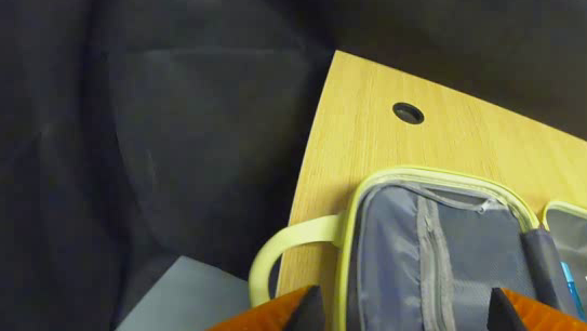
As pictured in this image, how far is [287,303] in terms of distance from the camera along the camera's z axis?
0.142 meters

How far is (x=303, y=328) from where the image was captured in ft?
0.429

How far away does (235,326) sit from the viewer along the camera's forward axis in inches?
4.82

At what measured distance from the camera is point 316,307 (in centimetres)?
15.3

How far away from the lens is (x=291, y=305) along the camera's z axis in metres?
0.139
